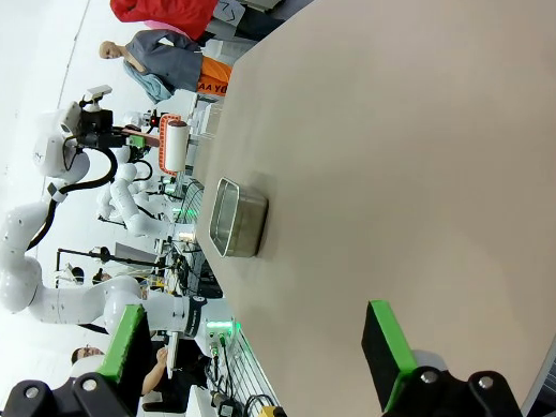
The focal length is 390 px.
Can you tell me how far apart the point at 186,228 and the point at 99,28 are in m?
3.036

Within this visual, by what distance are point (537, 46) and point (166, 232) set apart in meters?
2.204

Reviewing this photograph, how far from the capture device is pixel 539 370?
0.173 m

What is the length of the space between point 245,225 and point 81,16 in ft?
14.255

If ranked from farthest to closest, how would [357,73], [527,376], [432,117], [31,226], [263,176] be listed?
[31,226] → [263,176] → [357,73] → [432,117] → [527,376]

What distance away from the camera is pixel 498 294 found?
0.217m

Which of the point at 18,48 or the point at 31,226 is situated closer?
the point at 31,226

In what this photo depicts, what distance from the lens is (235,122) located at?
101.1 cm

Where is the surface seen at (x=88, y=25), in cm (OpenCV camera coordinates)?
(-214.0, -209.9, 372.0)

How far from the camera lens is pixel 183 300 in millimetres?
1112

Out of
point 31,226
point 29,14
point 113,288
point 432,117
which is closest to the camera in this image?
point 432,117

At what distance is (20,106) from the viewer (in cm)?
363.2

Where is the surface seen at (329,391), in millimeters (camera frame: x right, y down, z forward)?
(54, 188, 369)

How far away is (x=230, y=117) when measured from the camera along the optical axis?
3.561 feet

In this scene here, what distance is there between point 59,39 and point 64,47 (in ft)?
0.423

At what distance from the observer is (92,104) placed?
83.3 cm

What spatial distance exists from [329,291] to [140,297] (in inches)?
31.29

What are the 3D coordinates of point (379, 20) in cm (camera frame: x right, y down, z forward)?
(12.1, -22.0, 41.2)

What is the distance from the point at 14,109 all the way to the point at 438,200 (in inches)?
184.50

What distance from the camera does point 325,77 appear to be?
0.530m

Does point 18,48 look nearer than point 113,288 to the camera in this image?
No

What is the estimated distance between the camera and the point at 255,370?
37.31 inches

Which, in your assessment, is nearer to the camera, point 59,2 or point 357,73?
point 357,73
